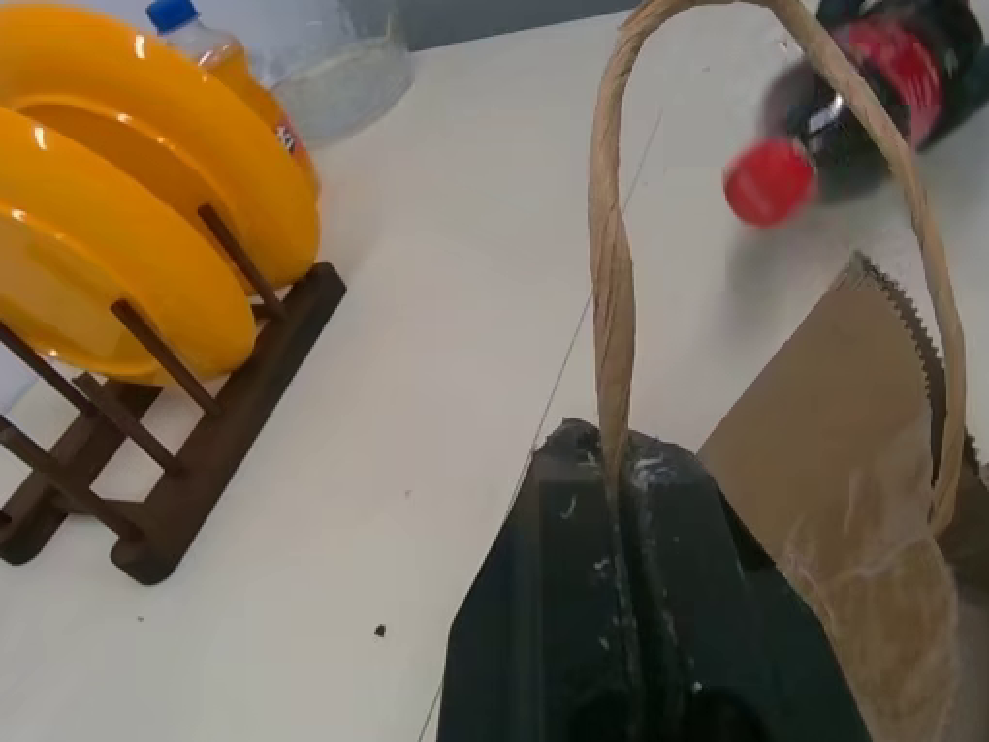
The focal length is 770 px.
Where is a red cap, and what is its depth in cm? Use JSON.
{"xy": [768, 179], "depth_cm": 30.5}
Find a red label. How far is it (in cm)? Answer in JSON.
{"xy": [881, 43], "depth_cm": 28.3}
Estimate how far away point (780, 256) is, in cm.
36.6
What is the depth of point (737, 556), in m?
0.068
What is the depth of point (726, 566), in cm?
6.6
